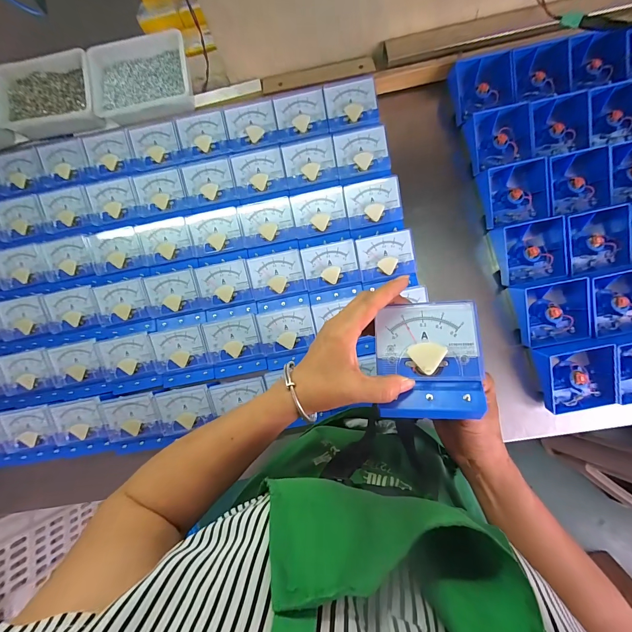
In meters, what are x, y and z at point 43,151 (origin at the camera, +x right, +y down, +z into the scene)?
(-0.501, -0.303, 0.564)

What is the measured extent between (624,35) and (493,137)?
240 mm

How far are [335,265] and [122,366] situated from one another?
388 mm

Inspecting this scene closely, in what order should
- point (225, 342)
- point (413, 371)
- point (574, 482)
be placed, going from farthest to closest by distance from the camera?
point (574, 482) → point (225, 342) → point (413, 371)

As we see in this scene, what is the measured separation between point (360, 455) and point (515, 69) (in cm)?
66.8

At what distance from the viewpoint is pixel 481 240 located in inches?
20.78

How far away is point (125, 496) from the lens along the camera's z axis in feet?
0.908

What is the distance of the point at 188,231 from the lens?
525 mm

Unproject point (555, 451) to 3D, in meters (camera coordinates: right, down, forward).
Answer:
(0.846, 0.480, 1.082)

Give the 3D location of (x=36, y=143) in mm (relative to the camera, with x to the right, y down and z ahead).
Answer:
(-519, -319, 568)

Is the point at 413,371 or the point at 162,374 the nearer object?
the point at 413,371

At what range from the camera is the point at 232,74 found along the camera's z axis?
1.796 feet

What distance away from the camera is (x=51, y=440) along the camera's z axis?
0.503 meters

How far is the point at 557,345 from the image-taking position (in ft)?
1.540

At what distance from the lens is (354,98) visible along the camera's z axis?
527 mm

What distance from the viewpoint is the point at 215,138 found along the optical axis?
0.546 m

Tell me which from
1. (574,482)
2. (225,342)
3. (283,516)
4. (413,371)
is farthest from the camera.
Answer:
(574,482)

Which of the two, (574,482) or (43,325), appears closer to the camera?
(43,325)

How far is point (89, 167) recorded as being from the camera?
22.26 inches

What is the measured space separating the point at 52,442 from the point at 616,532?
5.671 feet

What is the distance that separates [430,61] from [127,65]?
0.531m

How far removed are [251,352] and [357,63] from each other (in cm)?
53.6
